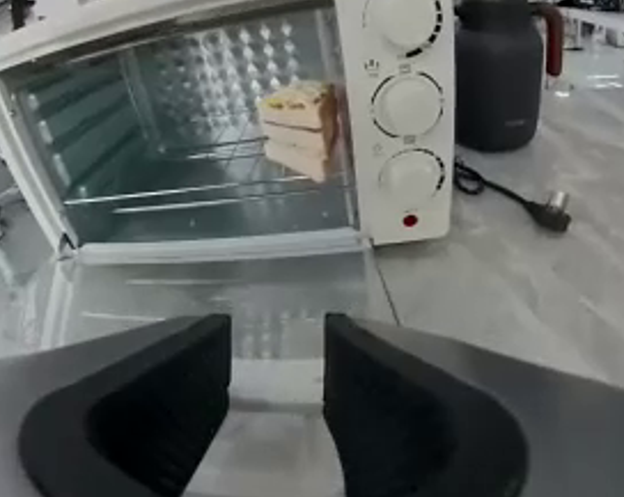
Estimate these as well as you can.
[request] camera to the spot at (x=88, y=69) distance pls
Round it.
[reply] 13 inches
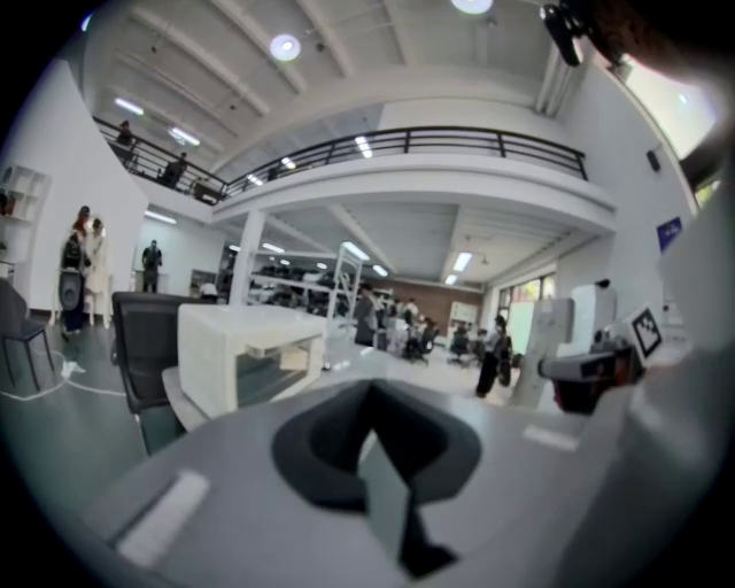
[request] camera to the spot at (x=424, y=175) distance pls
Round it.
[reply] 65 inches
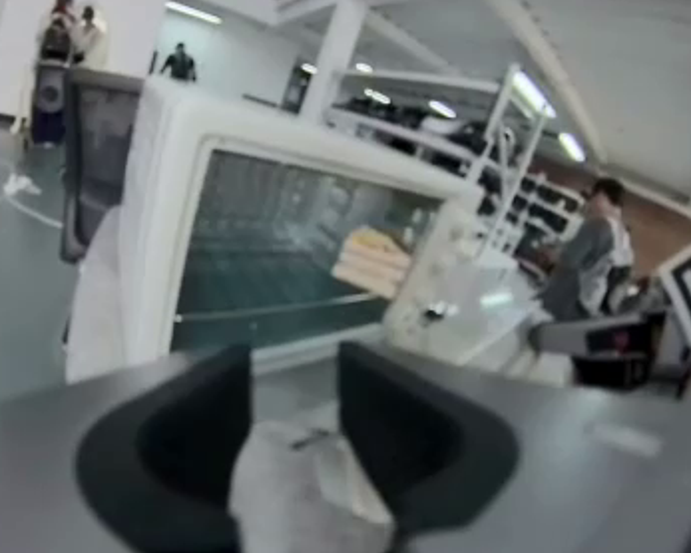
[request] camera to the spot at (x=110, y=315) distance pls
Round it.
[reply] 12 inches
